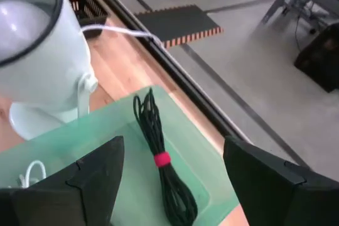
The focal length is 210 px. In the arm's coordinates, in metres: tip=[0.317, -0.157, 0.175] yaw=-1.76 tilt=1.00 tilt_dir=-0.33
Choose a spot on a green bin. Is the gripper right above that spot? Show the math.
Green bin: at (211, 156)
Spot straight below the gripper: (135, 210)
Gap right in the image ≈ 0.118 m
Gap up in the image ≈ 0.086 m
Image right, in the arm's axes = (cos(yaw), sin(yaw)) = (cos(-1.76), sin(-1.76)) = (-0.188, -0.982)
Image up, in the arm's axes = (-sin(yaw), cos(yaw)) = (0.982, -0.188)
Move = gap right * image right + gap up * image up = 0.118 * (-0.188, -0.982) + 0.086 * (0.982, -0.188) = (0.062, -0.132) m
Goal = tip + move = (0.317, -0.157) + (0.062, -0.132) = (0.379, -0.289) m
Length of the move = sqrt(0.062^2 + (-0.132)^2) = 0.146 m
Lined up (within 0.02 m)? 0.146 >= 0.02, so no
